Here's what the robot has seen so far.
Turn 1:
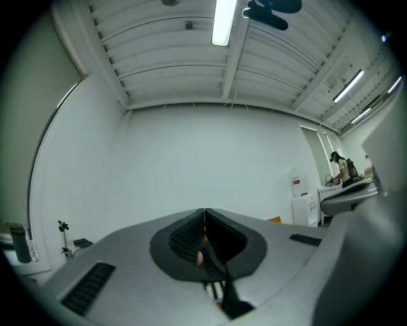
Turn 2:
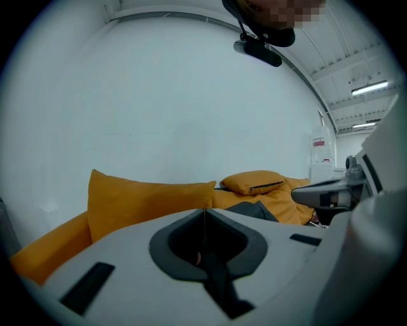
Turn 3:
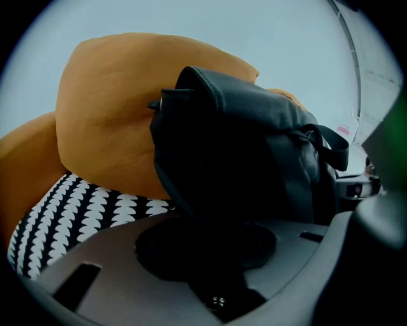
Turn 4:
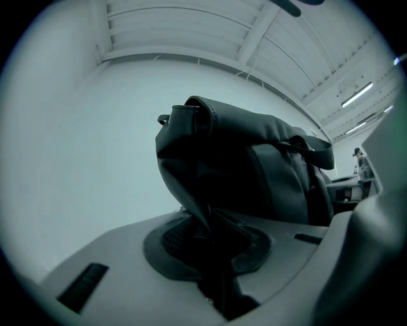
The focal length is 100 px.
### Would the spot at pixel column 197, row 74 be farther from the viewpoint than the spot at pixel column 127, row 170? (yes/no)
yes

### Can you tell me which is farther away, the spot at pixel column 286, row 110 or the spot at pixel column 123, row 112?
the spot at pixel column 286, row 110

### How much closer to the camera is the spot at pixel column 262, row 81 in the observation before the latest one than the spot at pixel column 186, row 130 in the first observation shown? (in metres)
1.17 m

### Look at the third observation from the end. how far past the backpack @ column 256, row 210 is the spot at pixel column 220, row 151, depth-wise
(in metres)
0.28 m

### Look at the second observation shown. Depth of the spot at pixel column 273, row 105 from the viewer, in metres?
0.68 m

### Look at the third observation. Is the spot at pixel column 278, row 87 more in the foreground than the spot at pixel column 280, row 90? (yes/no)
no

